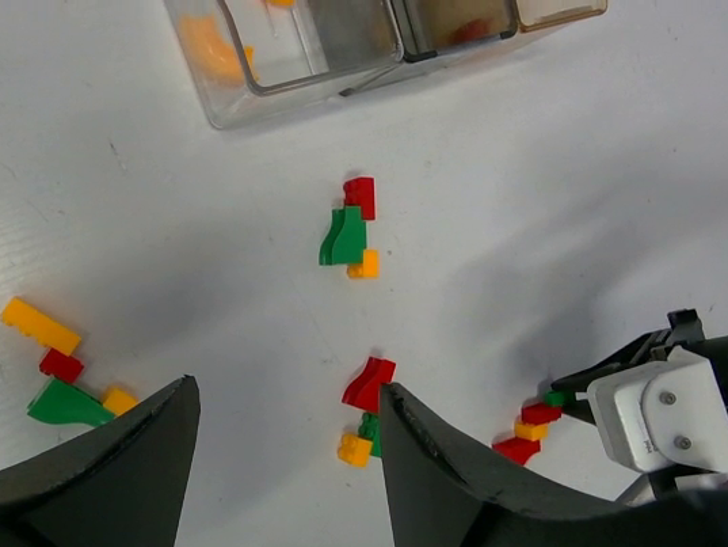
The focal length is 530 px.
Question: Would a leftward swipe starting at the green lego at <343, 244>, as seen by the camera, head toward the red lego at <57, 365>?
Answer: yes

Question: Which way does the green lego at <343, 244> slide in the picture if it's pulled away from the red lego at <57, 365>, right or left?
Answer: right

